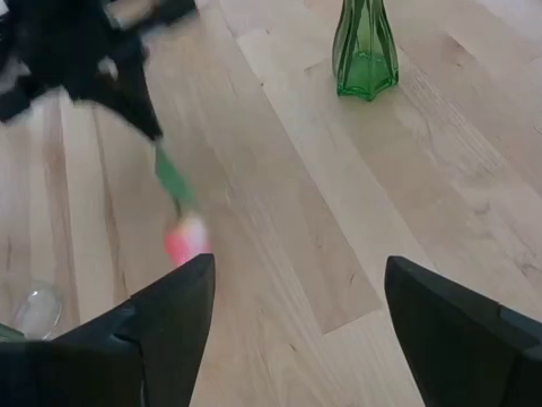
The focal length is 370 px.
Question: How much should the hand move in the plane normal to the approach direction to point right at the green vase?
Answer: right by 0.07 m, up by 0.08 m

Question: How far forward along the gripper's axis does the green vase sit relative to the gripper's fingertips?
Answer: 0.26 m

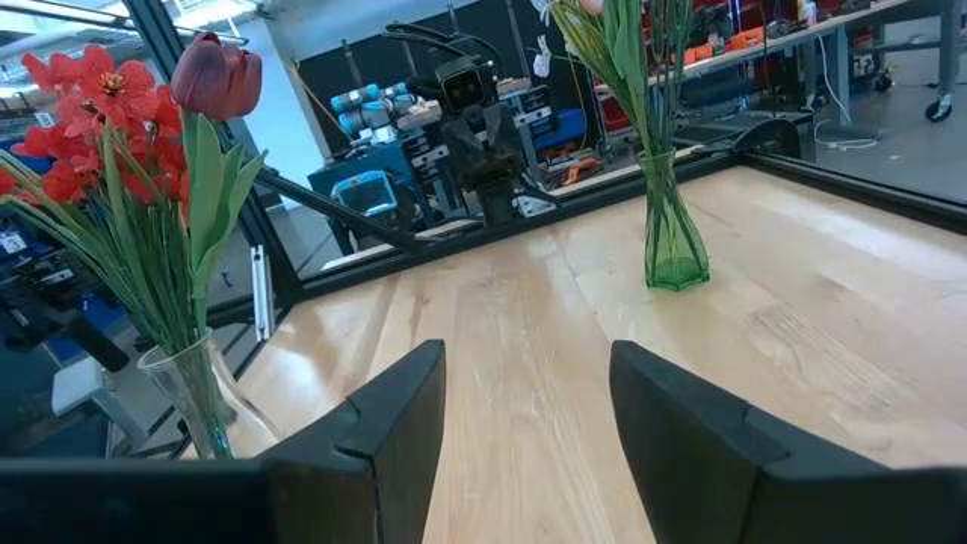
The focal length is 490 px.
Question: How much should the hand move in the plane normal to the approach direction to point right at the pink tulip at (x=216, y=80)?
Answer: left by 0.18 m, up by 0.06 m

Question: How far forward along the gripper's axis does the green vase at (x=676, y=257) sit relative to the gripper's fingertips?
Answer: 0.35 m

